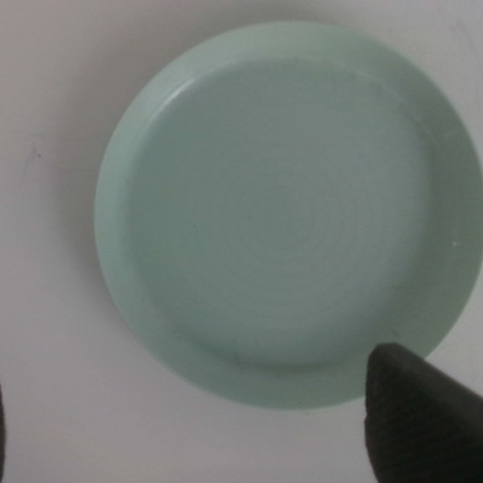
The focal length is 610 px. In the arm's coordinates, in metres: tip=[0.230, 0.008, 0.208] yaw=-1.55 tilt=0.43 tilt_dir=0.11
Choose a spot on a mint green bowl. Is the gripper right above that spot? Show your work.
Mint green bowl: pixel (291, 199)
Where the gripper would land: (198, 318)
Error right in the picture ≈ 0.048 m
Error up in the picture ≈ 0.056 m
Picture right, in the arm's axes = (cos(yaw), sin(yaw)) = (cos(-1.55), sin(-1.55)) = (0.021, -1.000)
Picture up, in the arm's axes = (-sin(yaw), cos(yaw)) = (1.000, 0.021)
Move = error right × picture right + error up × picture up = 0.048 × (0.021, -1.000) + 0.056 × (1.000, 0.021) = (0.057, -0.047) m
Target = tip + move = (0.230, 0.008) + (0.057, -0.047) = (0.287, -0.039) m
Distance to move = √(0.057² + (-0.047)²) = 0.074 m
Lined up (within 0.02 m)? 0.074 ≥ 0.02, so no
